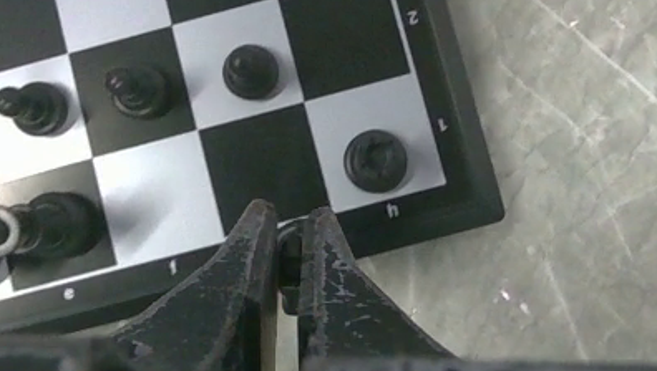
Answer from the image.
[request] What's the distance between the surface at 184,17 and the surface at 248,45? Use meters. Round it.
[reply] approx. 0.02 meters
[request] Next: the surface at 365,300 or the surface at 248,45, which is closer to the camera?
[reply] the surface at 365,300
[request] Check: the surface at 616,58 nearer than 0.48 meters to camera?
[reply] yep
